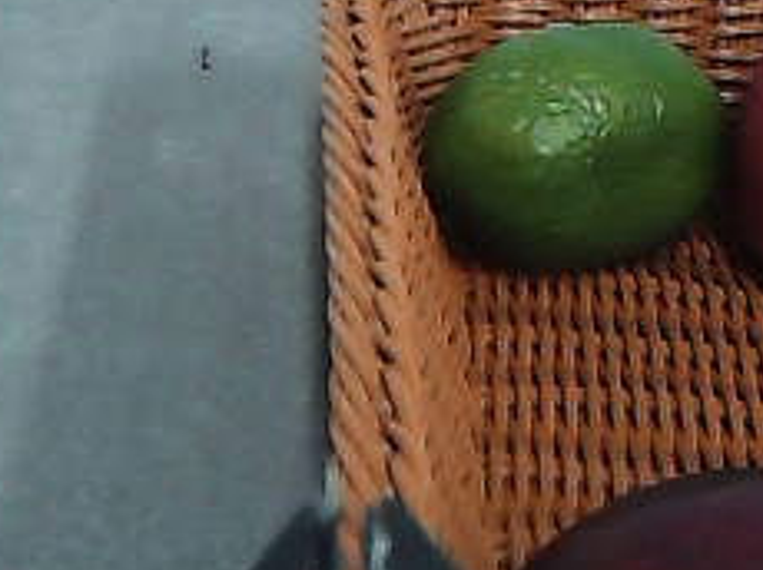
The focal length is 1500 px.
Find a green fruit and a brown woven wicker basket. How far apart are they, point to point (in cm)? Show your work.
Green fruit: pixel (575, 140), depth ≈ 34.0 cm
Brown woven wicker basket: pixel (502, 402), depth ≈ 32.5 cm
Offset in the image plane ≈ 6.0 cm
Depth offset = 34.0 - 32.5 = 1.5 cm
Distance = √(offset in the image plane² + depth offset²) = √(6.0² + 1.5²) = 6.2 cm
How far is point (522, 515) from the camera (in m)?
0.30
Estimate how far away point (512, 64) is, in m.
0.35
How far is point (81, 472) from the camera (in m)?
0.31
